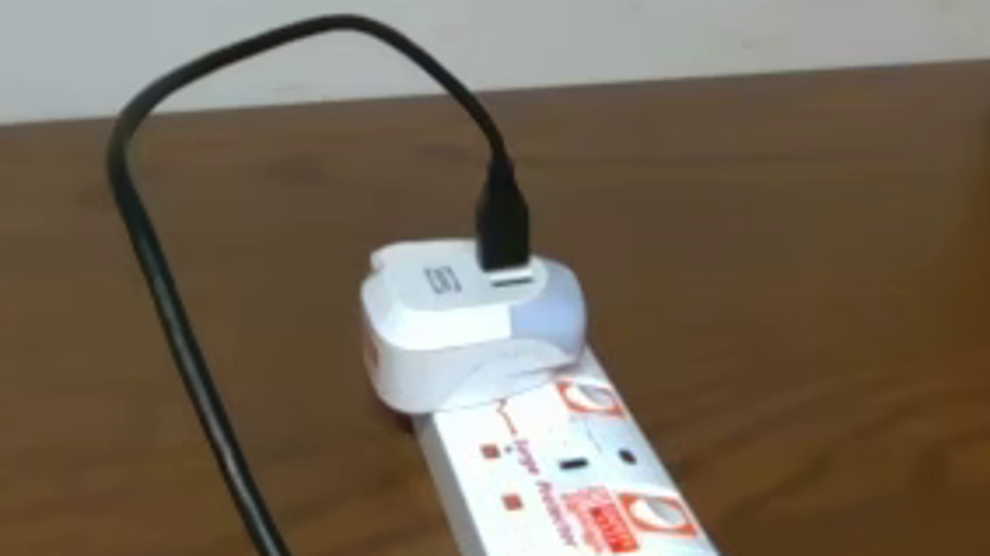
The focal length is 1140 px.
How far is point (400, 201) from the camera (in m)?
0.52
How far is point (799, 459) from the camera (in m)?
0.38
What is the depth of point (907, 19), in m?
0.70
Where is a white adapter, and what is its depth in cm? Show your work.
Pixel: (467, 326)
Edge pixels: (365, 328), (582, 328)
Apparent size = 582 - 365 = 217 px
Physical size ≈ 6.8 cm
Distance = focal length × physical size / apparent size = 1140 × 6.8 / 217 = 35.7 cm
